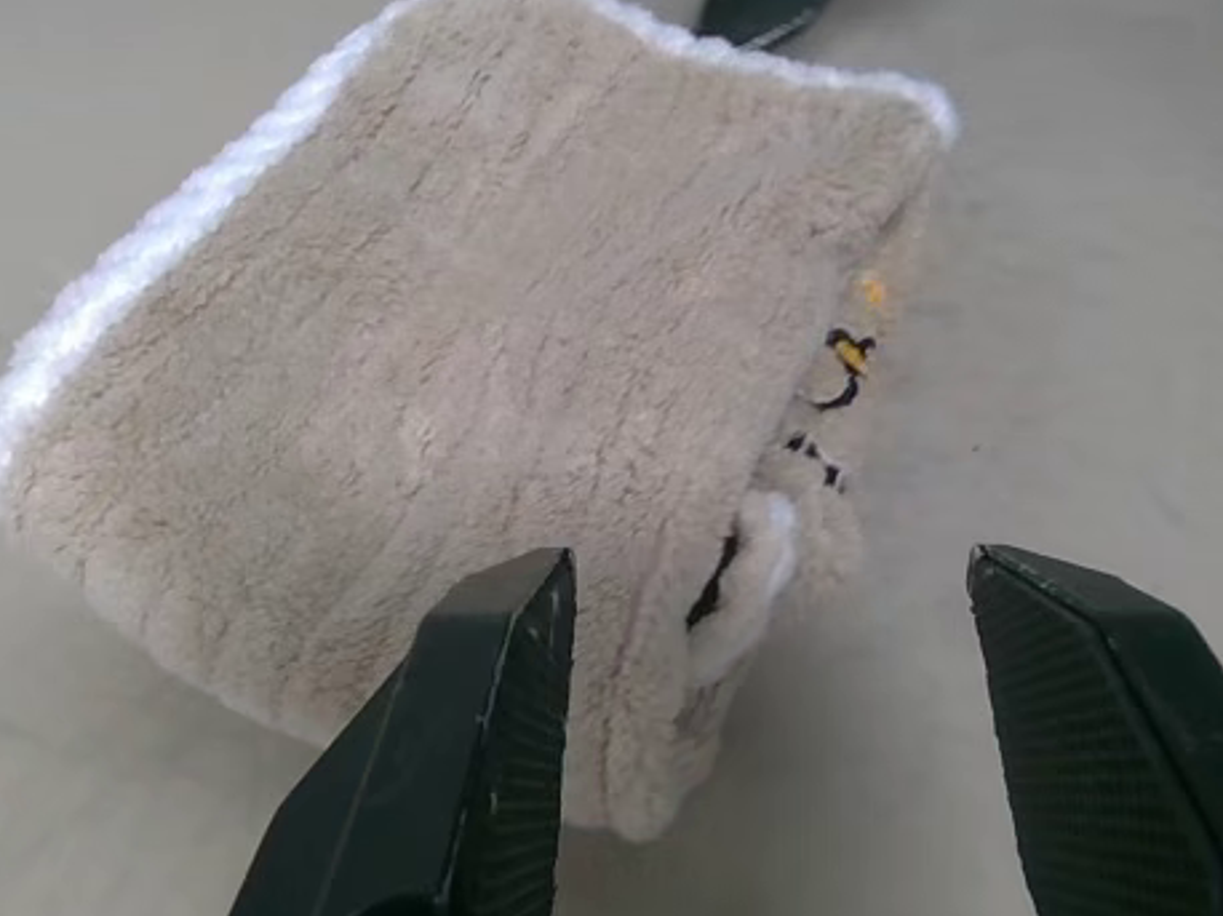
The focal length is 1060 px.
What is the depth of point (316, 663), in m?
0.141
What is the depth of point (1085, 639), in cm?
7.8
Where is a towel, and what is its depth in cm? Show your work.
Position in the image: (490, 359)
Endpoints: (107, 250), (847, 486)
Size in pixels = √((847 − 107)² + (486 − 250)²) = 777 px
Actual size ≈ 11.2 cm
Distance = focal length × actual size / size in pixels = 1060 × 11.2 / 777 = 15.3 cm
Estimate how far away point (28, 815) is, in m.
0.150
